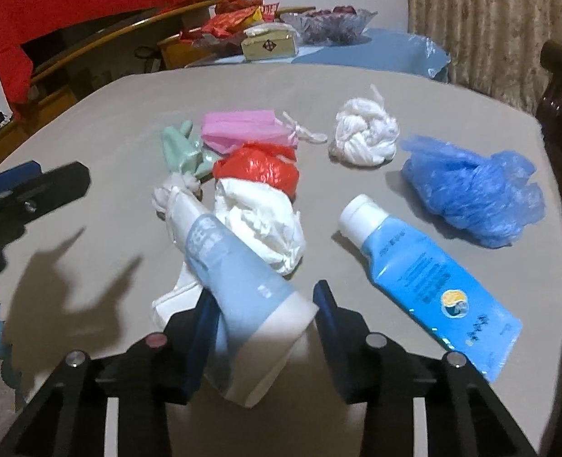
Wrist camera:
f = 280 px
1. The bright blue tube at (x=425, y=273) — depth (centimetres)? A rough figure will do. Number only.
15
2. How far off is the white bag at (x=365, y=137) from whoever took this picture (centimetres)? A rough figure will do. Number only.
22
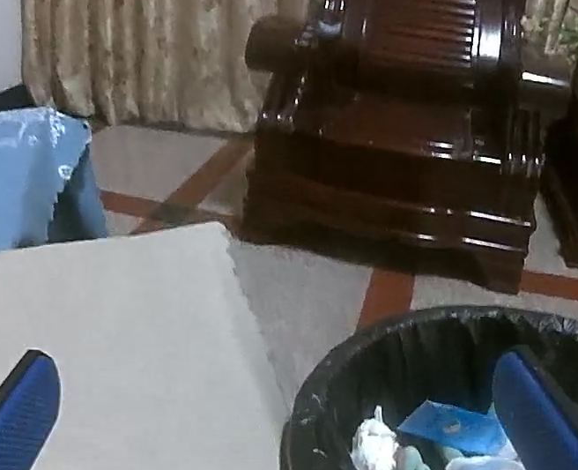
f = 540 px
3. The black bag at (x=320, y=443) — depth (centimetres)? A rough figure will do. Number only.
36
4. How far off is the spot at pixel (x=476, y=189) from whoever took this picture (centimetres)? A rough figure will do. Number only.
130
